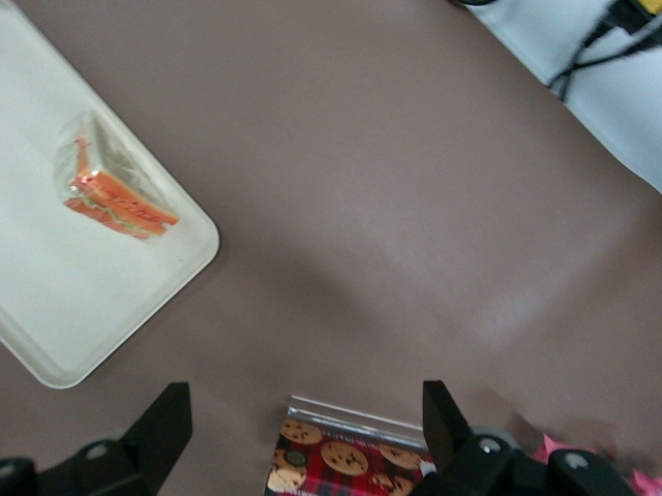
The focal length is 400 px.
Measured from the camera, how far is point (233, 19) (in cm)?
44.0

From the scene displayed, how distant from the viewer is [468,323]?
45.2 centimetres

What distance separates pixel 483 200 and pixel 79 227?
0.456 m

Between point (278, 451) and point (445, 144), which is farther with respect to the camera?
point (445, 144)

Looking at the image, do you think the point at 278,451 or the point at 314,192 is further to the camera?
the point at 314,192

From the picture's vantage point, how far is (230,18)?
0.440 m

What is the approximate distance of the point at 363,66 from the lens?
44.1 cm

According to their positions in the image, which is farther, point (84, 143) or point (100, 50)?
point (100, 50)

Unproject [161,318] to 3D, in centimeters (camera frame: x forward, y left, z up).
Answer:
(45.2, 19.8, -8.0)

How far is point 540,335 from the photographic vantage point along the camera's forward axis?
452 millimetres

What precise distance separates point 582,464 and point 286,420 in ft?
1.261

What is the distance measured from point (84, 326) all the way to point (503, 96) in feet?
1.763

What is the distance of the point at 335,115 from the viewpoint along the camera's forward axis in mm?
444

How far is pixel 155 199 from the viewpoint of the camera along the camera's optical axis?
0.420m

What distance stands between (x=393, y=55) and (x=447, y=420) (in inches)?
16.68

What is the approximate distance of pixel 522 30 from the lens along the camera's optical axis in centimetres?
41.3

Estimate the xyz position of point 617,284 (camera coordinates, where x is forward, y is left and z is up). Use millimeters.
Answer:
(450, -320, -41)

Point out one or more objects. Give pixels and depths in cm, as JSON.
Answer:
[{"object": "cookie box", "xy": [341, 459], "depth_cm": 38.6}]
